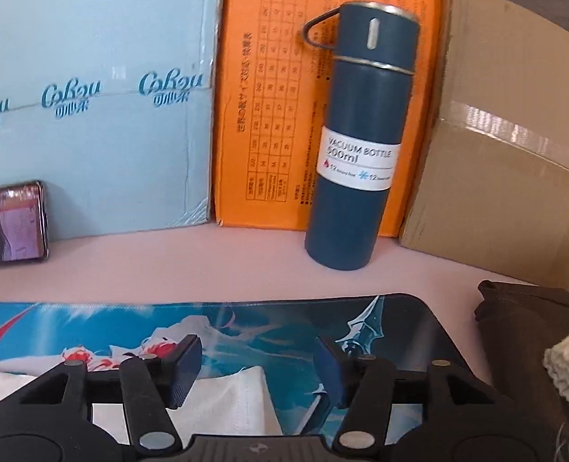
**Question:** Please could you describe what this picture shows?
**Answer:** A dark blue bottle stands on a pale pink surface in front of light blue, orange and brown boxes, with a colourful illustrated mat and black gripper fingers in the foreground.

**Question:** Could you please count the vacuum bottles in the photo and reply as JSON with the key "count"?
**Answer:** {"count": 1}

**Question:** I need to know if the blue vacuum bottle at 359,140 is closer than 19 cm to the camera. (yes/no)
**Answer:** No.

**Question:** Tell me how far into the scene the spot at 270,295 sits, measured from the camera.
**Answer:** Around 25.7 cm.

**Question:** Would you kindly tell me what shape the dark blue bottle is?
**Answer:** A tall cylinder

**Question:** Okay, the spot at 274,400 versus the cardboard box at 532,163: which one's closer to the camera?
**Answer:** The spot at 274,400.

